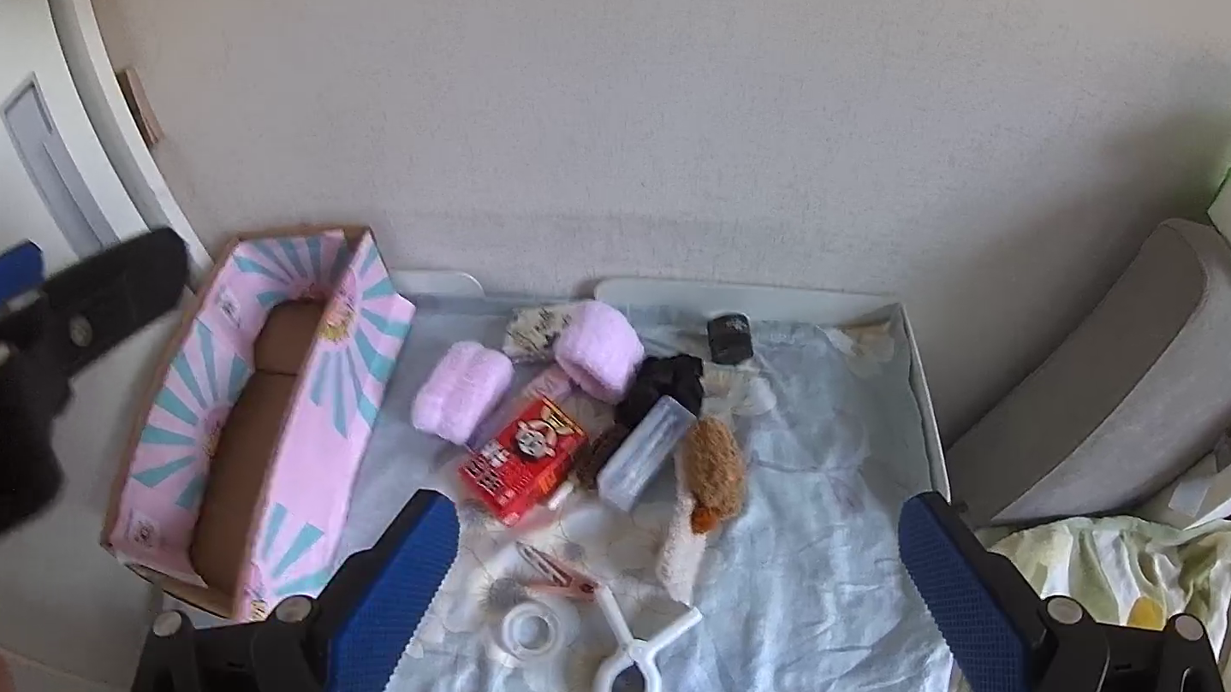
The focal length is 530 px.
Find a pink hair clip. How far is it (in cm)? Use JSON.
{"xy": [562, 581], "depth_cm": 29.5}
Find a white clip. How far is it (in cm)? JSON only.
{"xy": [635, 662], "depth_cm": 25.9}
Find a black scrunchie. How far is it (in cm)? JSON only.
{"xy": [668, 384], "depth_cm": 36.5}
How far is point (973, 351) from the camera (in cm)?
45.1
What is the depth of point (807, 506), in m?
0.335
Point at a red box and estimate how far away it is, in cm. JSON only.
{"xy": [524, 461], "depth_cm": 31.8}
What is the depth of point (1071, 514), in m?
0.462
